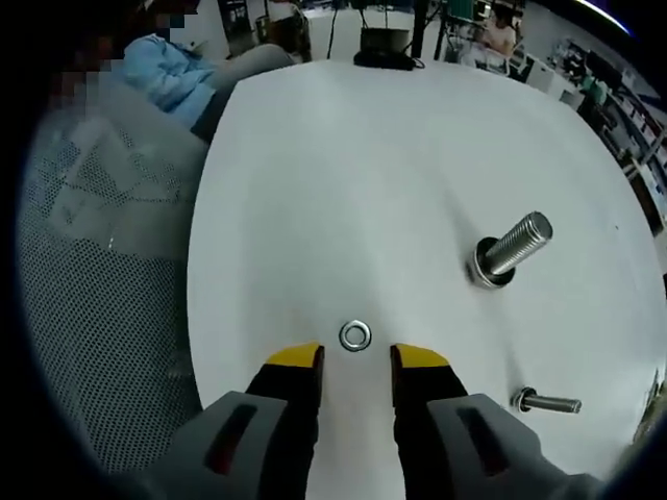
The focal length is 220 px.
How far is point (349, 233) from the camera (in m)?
0.15
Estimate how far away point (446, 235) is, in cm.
15.4
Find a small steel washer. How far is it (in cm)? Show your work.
Location: (355, 325)
Opposite edges: (340, 343), (369, 328)
Size in pixels = √((369 − 340)² + (343 − 328)²) = 33 px
True size ≈ 2.0 cm
Depth = focal length × true size ÷ size in pixels = 220 × 2.0 ÷ 33 = 13.3 cm
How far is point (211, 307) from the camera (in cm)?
13.3
